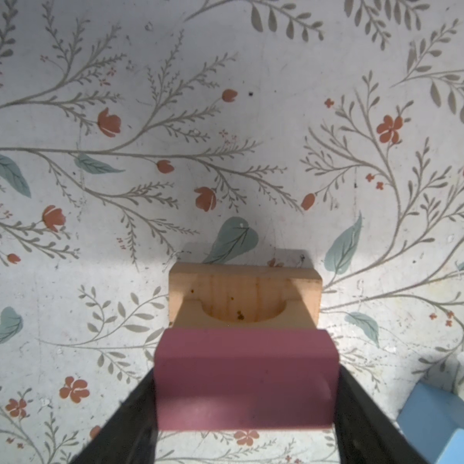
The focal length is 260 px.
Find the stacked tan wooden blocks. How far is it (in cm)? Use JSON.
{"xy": [245, 290], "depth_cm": 12.7}
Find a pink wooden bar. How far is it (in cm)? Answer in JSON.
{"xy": [245, 374], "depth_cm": 8.5}
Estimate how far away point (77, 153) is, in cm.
12.7
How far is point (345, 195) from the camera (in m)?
0.134
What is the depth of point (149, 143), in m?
0.127
